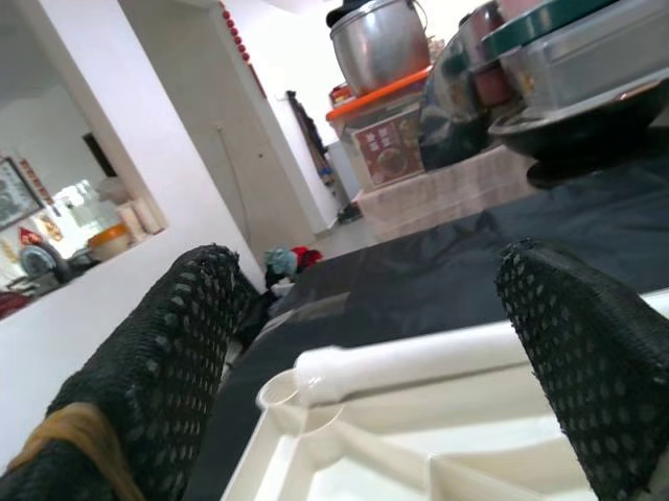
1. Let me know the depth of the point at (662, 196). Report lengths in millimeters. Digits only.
492
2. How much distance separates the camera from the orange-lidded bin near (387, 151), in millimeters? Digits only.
1188
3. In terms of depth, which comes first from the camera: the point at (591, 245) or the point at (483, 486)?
point at (483, 486)
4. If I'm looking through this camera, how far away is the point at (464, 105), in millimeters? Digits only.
1106
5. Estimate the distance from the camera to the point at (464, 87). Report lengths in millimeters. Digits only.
1095
